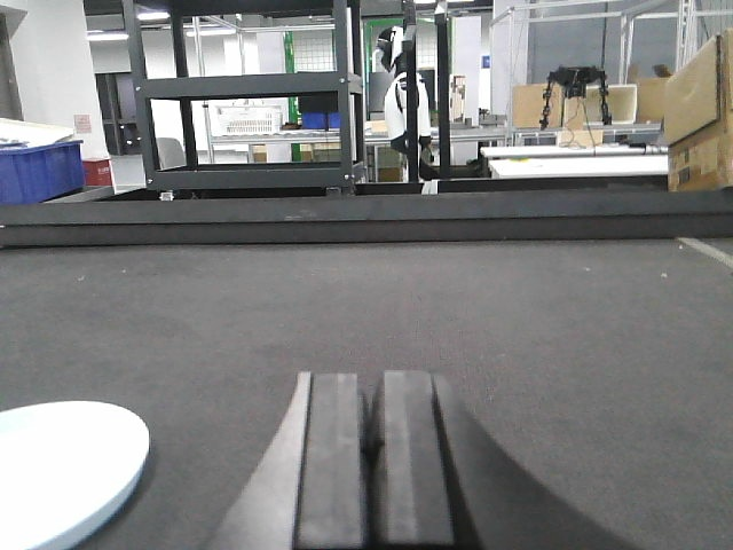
Along the viewing direction, how far away is the blue bin at column 40, row 172?
166.9 cm

Give me the depth of the cardboard box at column 699, row 109.
100.0 cm

Out of pixel column 494, row 486 and pixel column 116, row 438, which one is the farther away?
Pixel column 116, row 438

Relative to the camera, is pixel column 661, row 222 nearer than pixel column 354, row 480?
No

Does the gap between the lens and pixel column 22, row 229 exceed 200 cm?
No

How much is the distance from the cardboard box at column 699, row 109 to the blue bin at column 40, row 172?
167.1 cm

Compute the depth of pixel column 22, row 415 in camera coordinates.
44.7 cm

From this vantage point, how far off is pixel column 321, row 179?
171.4 cm

